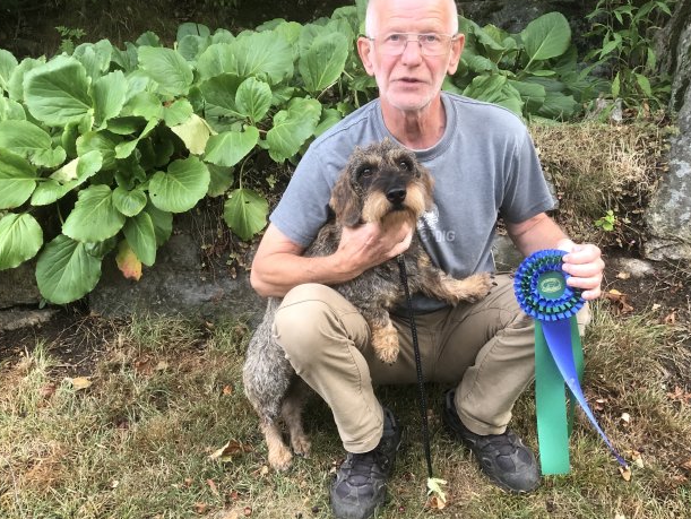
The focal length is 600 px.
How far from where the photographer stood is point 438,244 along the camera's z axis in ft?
9.50

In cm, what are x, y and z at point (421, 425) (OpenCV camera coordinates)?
(42, 92, 335)

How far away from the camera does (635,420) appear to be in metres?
3.19

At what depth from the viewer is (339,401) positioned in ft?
8.94

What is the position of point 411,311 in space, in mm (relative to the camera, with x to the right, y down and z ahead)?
(298, 235, 2737)

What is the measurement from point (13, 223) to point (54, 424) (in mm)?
1283

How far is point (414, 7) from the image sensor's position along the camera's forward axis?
8.23 ft

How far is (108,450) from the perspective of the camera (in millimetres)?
3286

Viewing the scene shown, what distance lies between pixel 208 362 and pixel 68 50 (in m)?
4.59

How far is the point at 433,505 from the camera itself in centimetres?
292

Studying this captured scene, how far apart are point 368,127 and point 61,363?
2.61 meters

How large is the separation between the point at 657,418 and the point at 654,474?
1.15 ft

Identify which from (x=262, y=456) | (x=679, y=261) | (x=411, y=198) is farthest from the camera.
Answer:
(x=679, y=261)

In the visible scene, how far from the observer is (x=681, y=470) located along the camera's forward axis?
2.91m

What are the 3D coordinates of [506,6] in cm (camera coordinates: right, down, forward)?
(172, -272, 632)

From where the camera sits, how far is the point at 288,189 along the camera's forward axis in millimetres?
2811

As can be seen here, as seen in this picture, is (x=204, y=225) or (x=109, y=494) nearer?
(x=109, y=494)

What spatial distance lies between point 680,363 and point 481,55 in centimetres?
267

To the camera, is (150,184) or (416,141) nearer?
(416,141)

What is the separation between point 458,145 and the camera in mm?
2724

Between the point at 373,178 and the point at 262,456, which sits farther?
the point at 262,456

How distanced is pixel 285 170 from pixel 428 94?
5.95ft

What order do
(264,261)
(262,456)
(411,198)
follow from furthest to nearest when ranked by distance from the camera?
(262,456) → (264,261) → (411,198)
